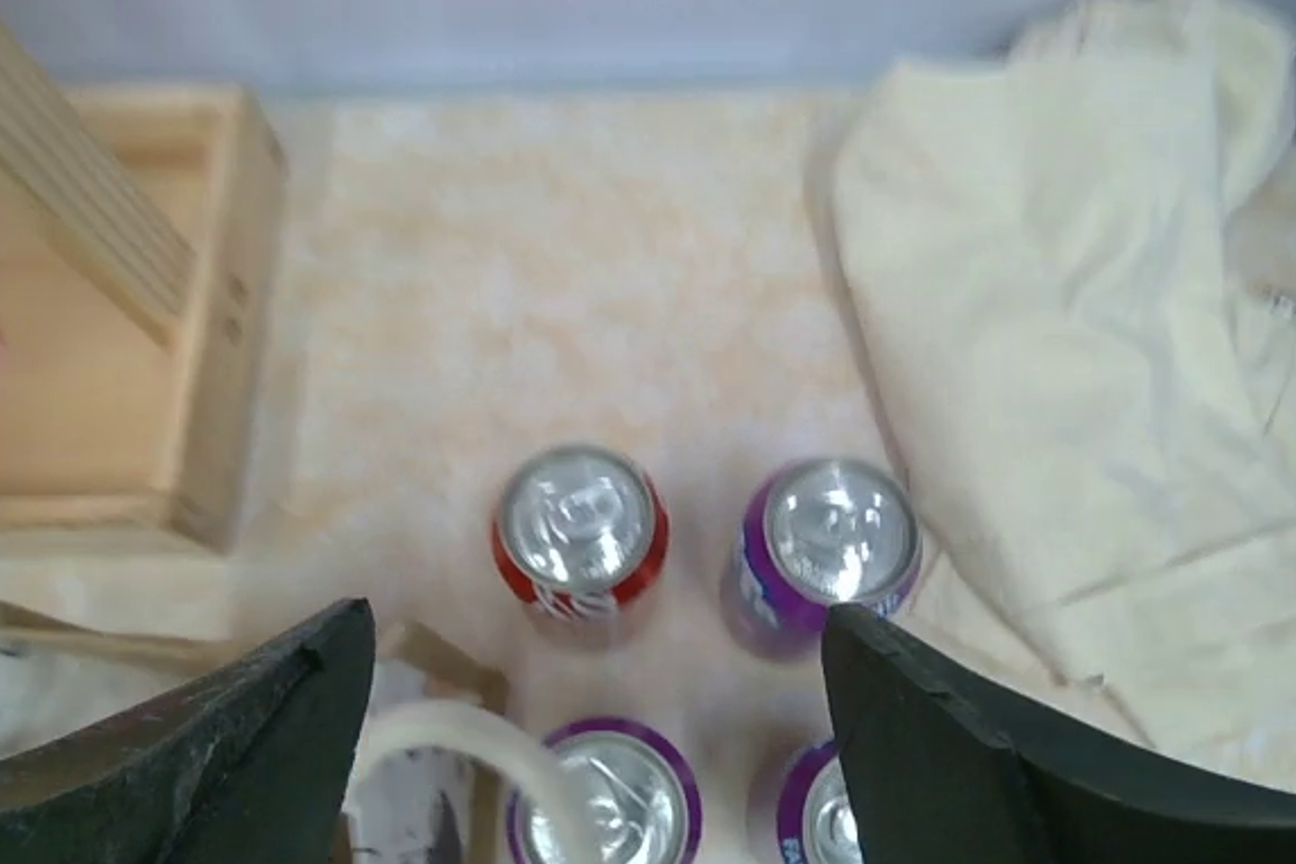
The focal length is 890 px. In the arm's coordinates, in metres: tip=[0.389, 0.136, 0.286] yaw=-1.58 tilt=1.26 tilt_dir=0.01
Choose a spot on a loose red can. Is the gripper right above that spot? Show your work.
Loose red can: at (580, 528)
Where the gripper would land: (622, 739)
Error right in the image ≈ -0.016 m
Error up in the image ≈ 0.071 m
Image right, in the arm's axes = (cos(yaw), sin(yaw)) = (cos(-1.58), sin(-1.58)) = (-0.009, -1.000)
Image up, in the arm's axes = (-sin(yaw), cos(yaw)) = (1.000, -0.009)
Move = error right × image right + error up × image up = -0.016 × (-0.009, -1.000) + 0.071 × (1.000, -0.009) = (0.071, 0.015) m
Goal = tip + move = (0.389, 0.136) + (0.071, 0.015) = (0.460, 0.151) m
Distance to move = √(0.071² + 0.015²) = 0.073 m
Lined up (within 0.02 m)? 0.073 ≥ 0.02, so no
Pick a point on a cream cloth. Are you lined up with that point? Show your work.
Cream cloth: at (1100, 405)
Where the gripper would land: (622, 739)
Error right in the image ≈ 0.211 m
Error up in the image ≈ 0.152 m
Image right, in the arm's axes = (cos(yaw), sin(yaw)) = (cos(-1.58), sin(-1.58)) = (-0.009, -1.000)
Image up, in the arm's axes = (-sin(yaw), cos(yaw)) = (1.000, -0.009)
Move = error right × image right + error up × image up = 0.211 × (-0.009, -1.000) + 0.152 × (1.000, -0.009) = (0.150, -0.212) m
Goal = tip + move = (0.389, 0.136) + (0.150, -0.212) = (0.539, -0.076) m
Distance to move = √(0.150² + (-0.212)²) = 0.260 m
Lined up (within 0.02 m)? 0.260 ≥ 0.02, so no
